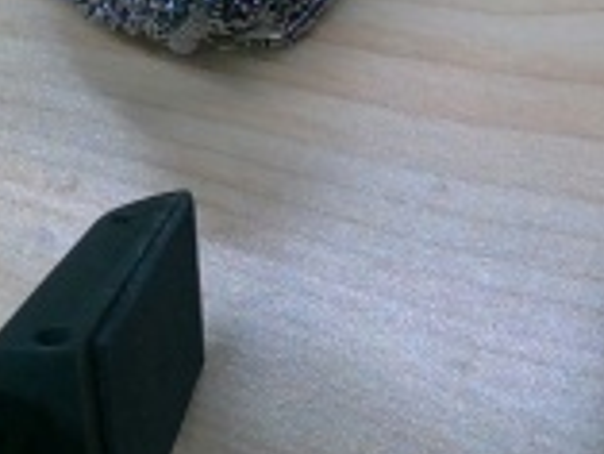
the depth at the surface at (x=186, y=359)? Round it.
~10 cm
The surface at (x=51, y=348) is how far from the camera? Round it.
~7 cm
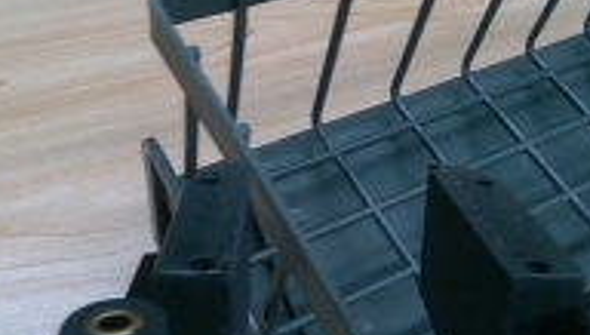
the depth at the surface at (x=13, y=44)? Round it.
~25 cm
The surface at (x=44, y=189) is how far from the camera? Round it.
~22 cm
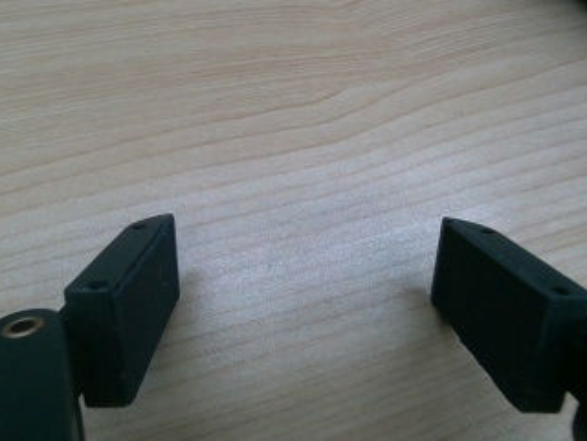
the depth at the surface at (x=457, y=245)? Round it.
~9 cm
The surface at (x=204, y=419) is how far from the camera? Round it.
~10 cm
